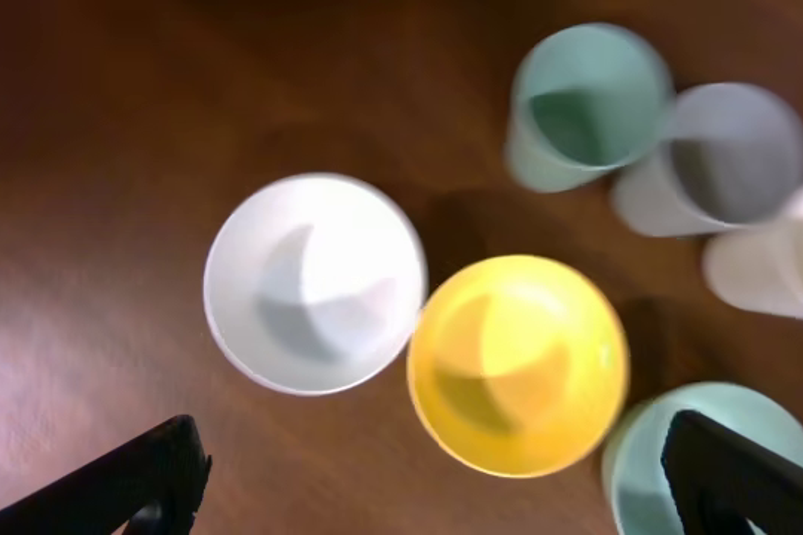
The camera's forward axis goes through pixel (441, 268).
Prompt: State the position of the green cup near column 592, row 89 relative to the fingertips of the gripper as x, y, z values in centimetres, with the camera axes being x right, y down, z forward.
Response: [9.2, -14.1, 19.4]

